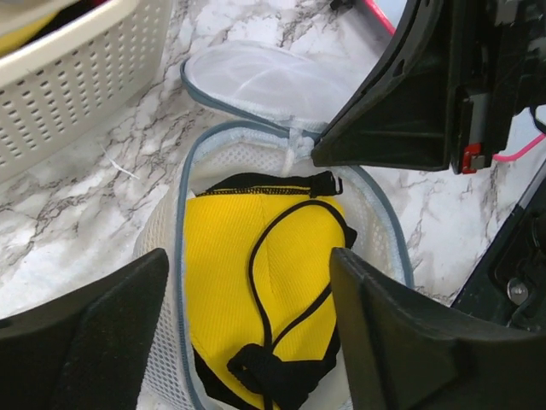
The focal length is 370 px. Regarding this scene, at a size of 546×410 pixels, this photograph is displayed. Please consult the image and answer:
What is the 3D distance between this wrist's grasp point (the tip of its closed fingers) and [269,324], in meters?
0.09

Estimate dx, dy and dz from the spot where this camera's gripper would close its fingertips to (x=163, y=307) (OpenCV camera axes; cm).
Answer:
(-4.0, 2.6, 1.7)

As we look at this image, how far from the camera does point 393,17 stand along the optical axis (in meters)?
0.40

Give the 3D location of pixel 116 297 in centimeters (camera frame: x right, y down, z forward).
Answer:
(-4.1, 2.4, 9.5)

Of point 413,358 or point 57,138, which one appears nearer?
point 413,358

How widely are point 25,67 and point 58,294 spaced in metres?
0.16

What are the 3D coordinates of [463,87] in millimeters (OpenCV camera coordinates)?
(90, -55, 176)

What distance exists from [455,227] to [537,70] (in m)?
0.26

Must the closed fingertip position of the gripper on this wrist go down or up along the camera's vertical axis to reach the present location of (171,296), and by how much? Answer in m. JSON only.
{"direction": "down", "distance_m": 0.021}

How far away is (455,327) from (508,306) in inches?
16.23

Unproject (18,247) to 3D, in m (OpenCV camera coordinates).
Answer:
(-0.179, 0.030, 0.254)

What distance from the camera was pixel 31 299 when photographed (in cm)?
24.9

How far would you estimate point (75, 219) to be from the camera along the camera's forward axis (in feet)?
0.89

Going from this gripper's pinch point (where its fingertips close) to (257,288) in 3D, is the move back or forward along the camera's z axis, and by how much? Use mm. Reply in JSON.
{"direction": "forward", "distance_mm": 77}

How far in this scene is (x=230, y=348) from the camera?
208 millimetres

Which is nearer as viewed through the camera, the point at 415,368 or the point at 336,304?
the point at 415,368

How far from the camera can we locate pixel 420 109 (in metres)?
0.20

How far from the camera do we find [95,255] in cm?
27.0

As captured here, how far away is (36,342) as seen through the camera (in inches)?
2.44

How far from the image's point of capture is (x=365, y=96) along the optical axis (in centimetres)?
20.8

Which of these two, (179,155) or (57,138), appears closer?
(57,138)

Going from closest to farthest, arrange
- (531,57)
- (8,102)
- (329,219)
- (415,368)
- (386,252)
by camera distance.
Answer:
(415,368), (531,57), (8,102), (386,252), (329,219)

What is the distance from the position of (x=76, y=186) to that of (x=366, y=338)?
0.25m

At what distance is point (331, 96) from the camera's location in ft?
0.95

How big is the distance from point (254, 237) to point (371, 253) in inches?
3.10

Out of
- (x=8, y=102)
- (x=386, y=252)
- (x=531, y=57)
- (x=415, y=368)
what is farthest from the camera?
(x=386, y=252)

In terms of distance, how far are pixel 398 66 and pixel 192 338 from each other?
0.18 m
